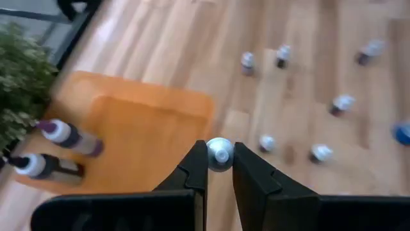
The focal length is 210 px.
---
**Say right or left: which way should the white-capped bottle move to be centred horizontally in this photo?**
right

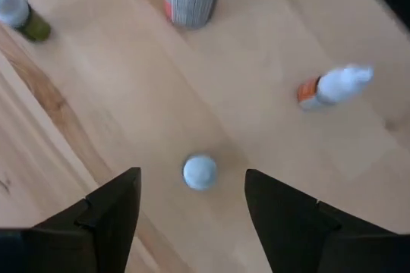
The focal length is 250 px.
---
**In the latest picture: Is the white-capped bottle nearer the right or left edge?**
right

